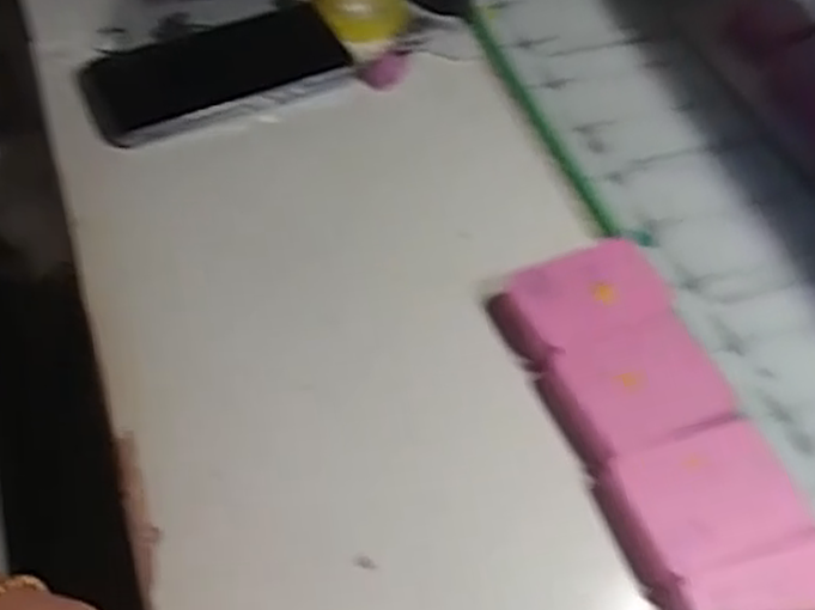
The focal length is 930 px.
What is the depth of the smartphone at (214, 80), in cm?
54.1
